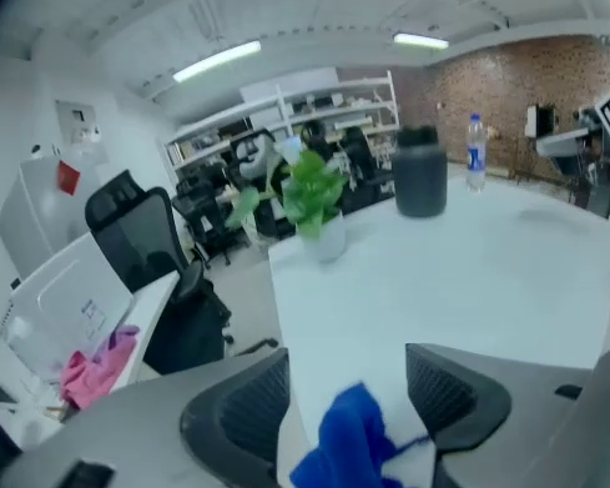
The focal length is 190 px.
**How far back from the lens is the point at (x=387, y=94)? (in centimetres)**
About 289.6 cm

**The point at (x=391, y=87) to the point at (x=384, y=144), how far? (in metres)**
About 1.089 m

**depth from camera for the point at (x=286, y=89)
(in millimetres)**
About 3305 mm

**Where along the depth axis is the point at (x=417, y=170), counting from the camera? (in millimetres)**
About 353 mm

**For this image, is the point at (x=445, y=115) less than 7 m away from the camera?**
Yes

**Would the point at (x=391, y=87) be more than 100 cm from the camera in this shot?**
Yes

